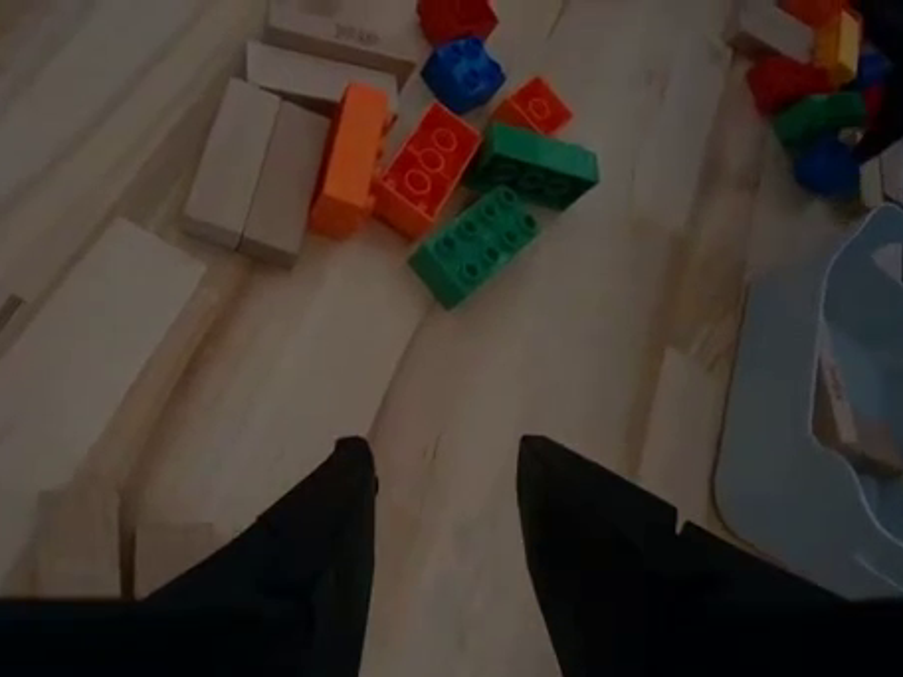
The tan wooden block @ x=216, y=208 less wide than 0.41 inches? Answer yes or no. -> No
Not the length, the width: how wide is the small orange brick @ x=361, y=119 (inches)? -> 0.9
Looking at the small blue studded brick @ x=462, y=76, how wide is it (inches)? -> 1.4
Judging by the image, how wide do you think the green brick @ x=472, y=248 is (inches)? -> 1.2
What is the longest dimension of the small orange brick @ x=361, y=119 (inches)? -> 2.8
